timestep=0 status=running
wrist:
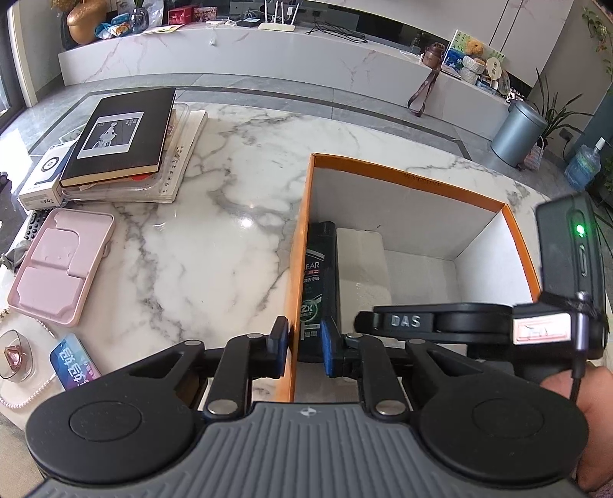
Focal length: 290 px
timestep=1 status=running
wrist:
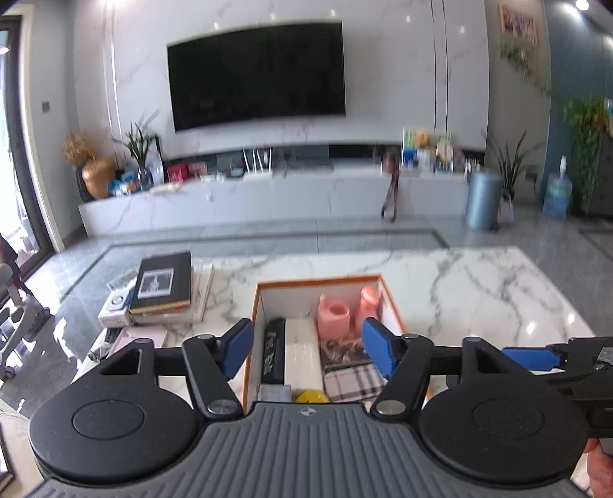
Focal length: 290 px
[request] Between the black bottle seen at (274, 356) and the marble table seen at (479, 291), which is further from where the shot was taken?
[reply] marble table
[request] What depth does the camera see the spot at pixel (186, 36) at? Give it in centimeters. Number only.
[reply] 145.5
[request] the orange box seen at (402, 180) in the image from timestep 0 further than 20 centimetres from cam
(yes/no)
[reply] yes
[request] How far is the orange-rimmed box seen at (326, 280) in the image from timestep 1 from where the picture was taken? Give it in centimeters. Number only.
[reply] 47.8
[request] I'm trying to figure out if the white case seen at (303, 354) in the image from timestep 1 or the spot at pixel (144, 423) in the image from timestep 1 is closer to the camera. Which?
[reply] spot at pixel (144, 423) in the image from timestep 1
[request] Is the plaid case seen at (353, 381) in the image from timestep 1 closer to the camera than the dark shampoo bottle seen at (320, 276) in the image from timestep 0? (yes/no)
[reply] no
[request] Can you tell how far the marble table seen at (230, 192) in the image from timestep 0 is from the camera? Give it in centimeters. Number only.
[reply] 33.9
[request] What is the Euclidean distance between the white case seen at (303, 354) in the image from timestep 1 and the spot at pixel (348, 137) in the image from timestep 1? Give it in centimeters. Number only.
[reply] 177.7
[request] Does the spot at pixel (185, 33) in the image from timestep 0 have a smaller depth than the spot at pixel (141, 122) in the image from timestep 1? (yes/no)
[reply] yes
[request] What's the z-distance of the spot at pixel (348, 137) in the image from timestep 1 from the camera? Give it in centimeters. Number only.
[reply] 188.4
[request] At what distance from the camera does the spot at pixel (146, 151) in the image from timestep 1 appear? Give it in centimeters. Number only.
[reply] 181.8
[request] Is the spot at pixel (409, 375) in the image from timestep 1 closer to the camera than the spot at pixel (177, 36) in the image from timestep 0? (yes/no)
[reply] yes
